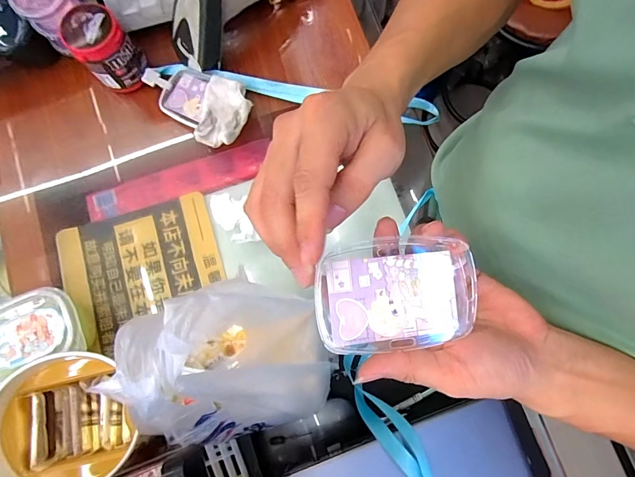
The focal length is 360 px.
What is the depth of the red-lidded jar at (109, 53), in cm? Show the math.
Edges: (71, 8), (135, 90)
Actual size ~ 13.0 cm
Apparent size = sqrt((135 - 71)**2 + (90 - 8)**2) = 104 px
Depth = focal length * actual size / apparent size = 360 * 13.0 / 104 = 45.0 cm
